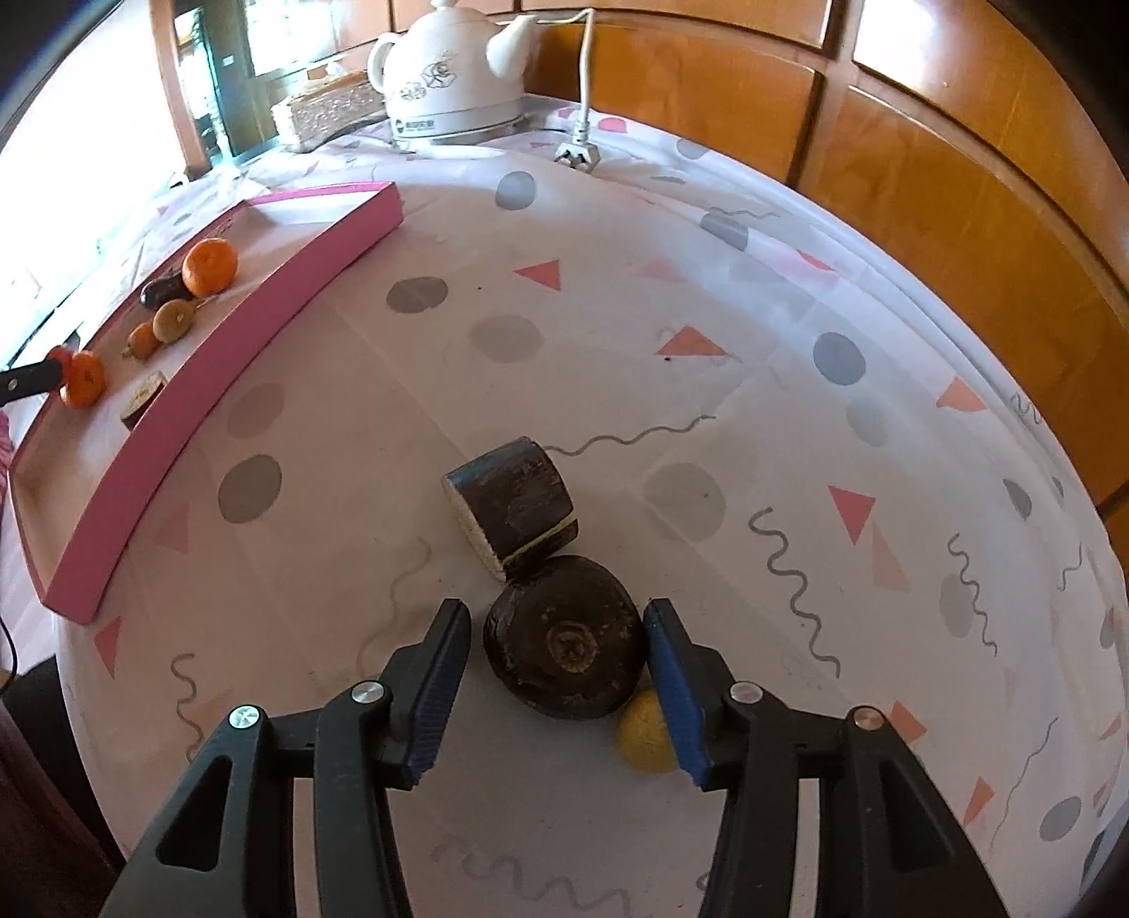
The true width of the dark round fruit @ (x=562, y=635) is 4.0 cm.
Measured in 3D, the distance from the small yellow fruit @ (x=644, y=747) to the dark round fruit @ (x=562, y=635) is 3.7 cm.
